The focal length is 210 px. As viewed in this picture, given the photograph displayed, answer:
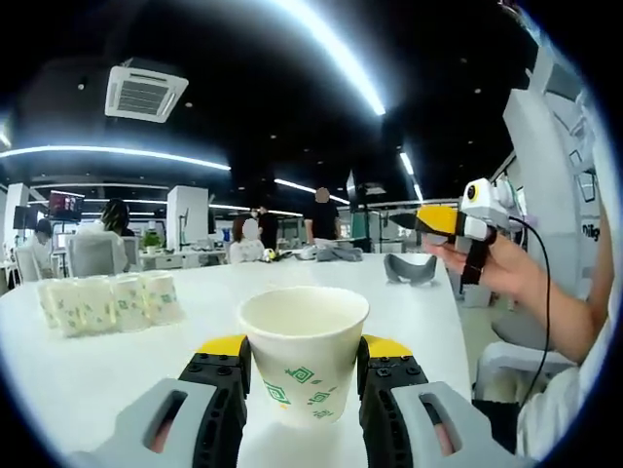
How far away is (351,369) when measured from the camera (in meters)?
0.10

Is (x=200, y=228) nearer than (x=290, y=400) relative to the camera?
No

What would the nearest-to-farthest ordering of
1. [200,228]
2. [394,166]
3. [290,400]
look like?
1. [290,400]
2. [394,166]
3. [200,228]

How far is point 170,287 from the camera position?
0.985 feet

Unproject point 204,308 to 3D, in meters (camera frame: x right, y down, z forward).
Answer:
(-0.224, 0.138, 0.392)

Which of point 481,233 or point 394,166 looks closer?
point 481,233

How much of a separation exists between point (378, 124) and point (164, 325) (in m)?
3.47

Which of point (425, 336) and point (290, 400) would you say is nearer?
point (290, 400)

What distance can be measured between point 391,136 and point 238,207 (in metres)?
4.28

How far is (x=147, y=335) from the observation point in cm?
22.6

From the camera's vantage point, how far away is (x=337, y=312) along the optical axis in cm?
11.7

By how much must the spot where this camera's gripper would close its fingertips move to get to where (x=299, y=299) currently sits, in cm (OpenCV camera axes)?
(-0.3, -1.6, 0.2)

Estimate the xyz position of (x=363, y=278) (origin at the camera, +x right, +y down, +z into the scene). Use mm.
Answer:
(192, 117, 695)

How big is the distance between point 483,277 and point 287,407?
281 mm

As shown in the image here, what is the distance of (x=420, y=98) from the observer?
193.0cm

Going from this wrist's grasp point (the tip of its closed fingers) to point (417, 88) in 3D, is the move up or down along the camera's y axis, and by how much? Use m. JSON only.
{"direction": "up", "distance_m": 1.988}

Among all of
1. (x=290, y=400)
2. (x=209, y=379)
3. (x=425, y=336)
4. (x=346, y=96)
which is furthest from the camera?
(x=346, y=96)

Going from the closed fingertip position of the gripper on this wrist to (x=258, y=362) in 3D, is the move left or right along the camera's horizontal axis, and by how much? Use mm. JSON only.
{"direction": "left", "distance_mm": 23}

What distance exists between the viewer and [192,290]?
21.30 inches

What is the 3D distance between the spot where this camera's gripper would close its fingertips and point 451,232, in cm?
19.1

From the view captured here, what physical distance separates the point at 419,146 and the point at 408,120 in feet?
3.22

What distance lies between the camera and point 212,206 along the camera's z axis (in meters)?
5.63

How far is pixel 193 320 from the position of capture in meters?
0.32

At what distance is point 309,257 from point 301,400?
128.0 cm

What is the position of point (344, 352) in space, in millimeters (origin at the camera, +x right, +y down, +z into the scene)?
(16, 49, 84)

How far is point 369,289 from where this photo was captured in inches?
21.55

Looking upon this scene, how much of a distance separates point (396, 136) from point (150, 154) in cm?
448.0
